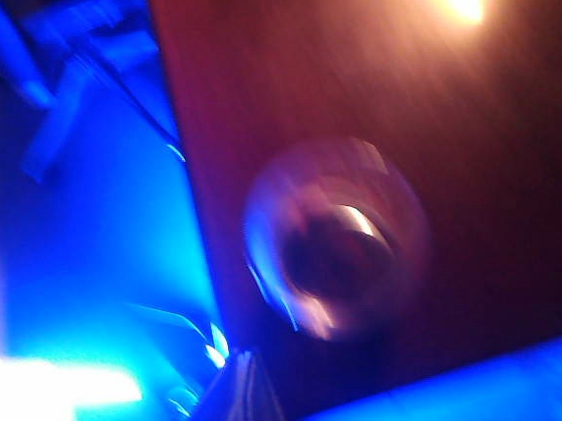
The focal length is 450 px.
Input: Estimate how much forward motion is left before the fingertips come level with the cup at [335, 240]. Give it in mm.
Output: 158mm
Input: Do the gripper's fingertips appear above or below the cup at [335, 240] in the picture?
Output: Below
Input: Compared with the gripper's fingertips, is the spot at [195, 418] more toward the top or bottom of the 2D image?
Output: Bottom
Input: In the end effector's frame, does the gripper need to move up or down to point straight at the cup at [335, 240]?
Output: Down
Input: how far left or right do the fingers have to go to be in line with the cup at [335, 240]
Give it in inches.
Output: Right by 1.5in
